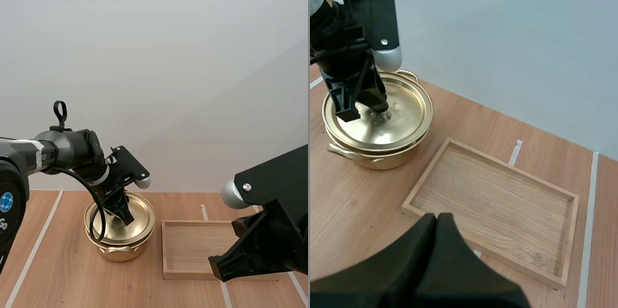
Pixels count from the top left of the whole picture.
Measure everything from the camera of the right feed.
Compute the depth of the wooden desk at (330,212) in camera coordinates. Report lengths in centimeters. 37.2 cm
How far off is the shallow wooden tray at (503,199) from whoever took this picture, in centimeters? 42.3 cm
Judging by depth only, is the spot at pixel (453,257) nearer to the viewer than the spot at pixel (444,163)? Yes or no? yes
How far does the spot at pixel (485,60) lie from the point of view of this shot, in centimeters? 48.8 cm
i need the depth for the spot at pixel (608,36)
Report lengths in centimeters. 37.3 cm
